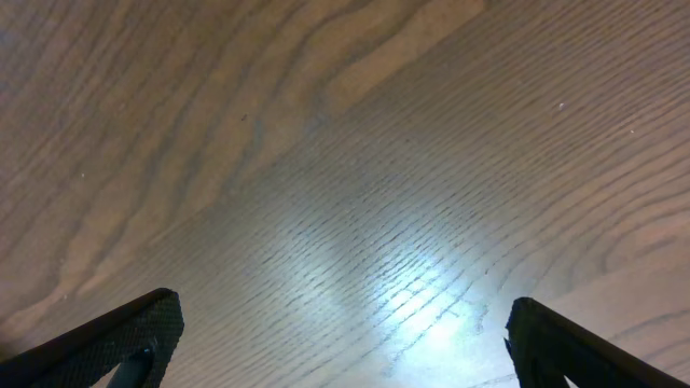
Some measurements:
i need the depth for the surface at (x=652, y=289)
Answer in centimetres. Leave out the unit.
21.6
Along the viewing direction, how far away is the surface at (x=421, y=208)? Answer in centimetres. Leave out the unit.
21.0
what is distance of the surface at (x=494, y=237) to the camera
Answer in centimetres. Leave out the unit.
21.3
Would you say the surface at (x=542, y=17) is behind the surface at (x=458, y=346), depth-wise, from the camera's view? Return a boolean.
False
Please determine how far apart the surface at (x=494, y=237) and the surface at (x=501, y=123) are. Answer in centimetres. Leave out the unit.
6.9
